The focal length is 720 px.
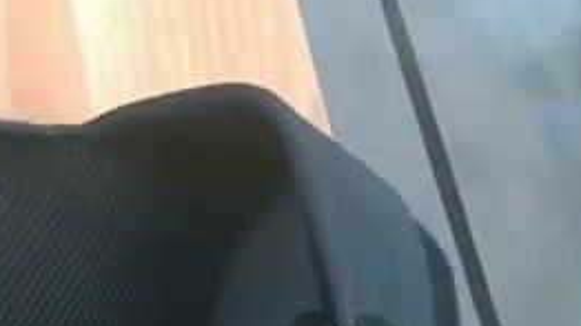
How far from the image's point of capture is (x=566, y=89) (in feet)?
7.441

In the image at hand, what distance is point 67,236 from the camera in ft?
0.480

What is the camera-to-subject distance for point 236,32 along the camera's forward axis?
0.228 meters

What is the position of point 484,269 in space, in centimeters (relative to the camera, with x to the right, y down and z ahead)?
(45.1, 25.0, 170.0)

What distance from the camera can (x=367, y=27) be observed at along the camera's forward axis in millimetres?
1759

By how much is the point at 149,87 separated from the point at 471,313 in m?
1.525

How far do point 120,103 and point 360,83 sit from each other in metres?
1.495

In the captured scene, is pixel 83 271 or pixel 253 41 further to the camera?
pixel 253 41

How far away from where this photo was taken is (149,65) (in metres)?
0.202

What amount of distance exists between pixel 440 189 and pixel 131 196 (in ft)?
5.266

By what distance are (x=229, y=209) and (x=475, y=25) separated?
6.672 feet

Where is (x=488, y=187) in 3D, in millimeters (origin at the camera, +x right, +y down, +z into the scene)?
(491, 64, 1833)

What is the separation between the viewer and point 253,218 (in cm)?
14.0

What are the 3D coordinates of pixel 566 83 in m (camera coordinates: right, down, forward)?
(0.838, -0.237, 2.285)

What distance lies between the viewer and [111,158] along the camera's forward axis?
0.157 metres

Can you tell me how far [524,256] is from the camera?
1.823 metres

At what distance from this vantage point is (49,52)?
184 millimetres

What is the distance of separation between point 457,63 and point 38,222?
6.186 feet

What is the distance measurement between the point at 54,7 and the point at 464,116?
69.60 inches
